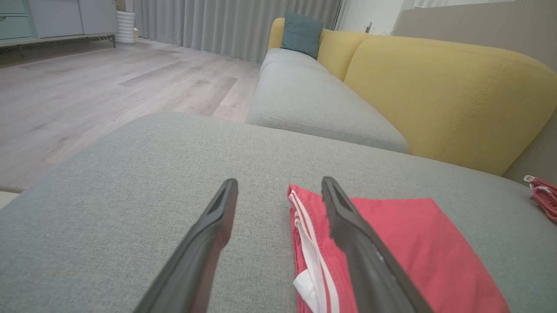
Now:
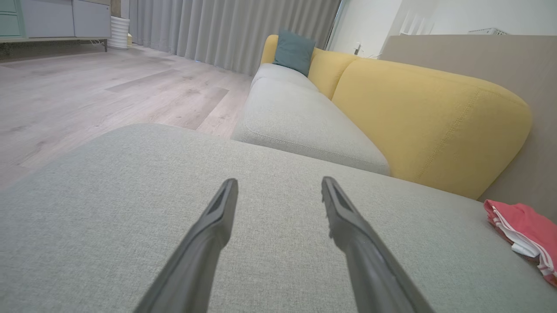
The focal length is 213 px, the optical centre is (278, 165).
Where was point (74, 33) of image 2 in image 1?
[82, 30]
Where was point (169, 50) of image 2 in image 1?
[175, 41]
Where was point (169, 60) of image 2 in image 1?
[177, 52]
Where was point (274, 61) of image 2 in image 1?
[282, 46]
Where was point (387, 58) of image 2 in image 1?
[401, 34]
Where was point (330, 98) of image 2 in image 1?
[342, 79]
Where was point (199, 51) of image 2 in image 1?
[205, 40]
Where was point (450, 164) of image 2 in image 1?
[473, 140]
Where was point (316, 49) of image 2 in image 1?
[324, 30]
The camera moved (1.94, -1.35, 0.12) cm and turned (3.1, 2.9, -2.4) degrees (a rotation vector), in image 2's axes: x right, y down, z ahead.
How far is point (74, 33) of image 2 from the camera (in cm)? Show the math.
Match in image 1: (82, 30)
Lens distortion: too large to triangulate
Estimated depth ≈ 187.3 cm
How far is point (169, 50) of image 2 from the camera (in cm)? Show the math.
Match in image 1: (175, 41)
Lens distortion: small
Corrected for the turn = (175, 41) rotated by (-3.1, -2.9, 2.4) degrees = (170, 49)
Shift in x = 170 - 169 = 1 px, too small to triangulate
Estimated depth ≈ 333.2 cm
